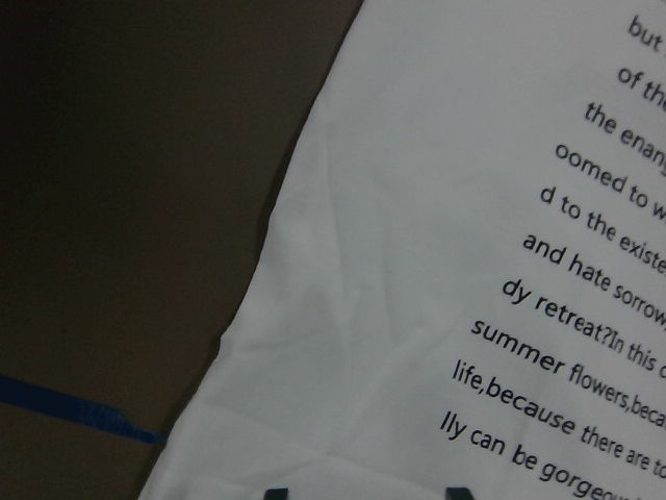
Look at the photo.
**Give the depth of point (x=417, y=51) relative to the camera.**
around 18.0 cm

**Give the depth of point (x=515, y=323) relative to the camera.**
around 19.2 cm

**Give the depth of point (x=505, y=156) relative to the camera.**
around 18.7 cm

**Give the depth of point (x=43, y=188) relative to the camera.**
around 17.3 cm

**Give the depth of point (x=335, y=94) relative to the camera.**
around 17.8 cm

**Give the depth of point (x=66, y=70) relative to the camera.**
around 17.1 cm

